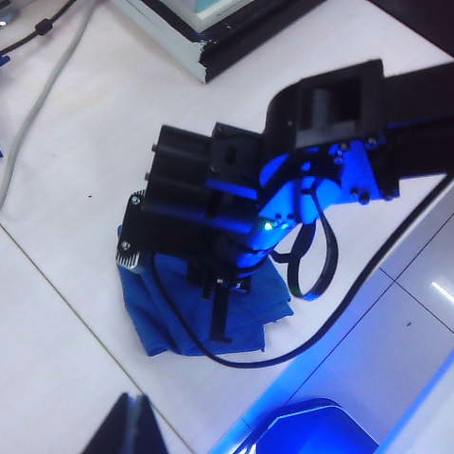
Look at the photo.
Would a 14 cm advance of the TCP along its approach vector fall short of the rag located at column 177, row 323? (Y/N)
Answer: Y.
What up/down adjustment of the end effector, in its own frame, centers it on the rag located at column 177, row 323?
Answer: 21.4 cm down.
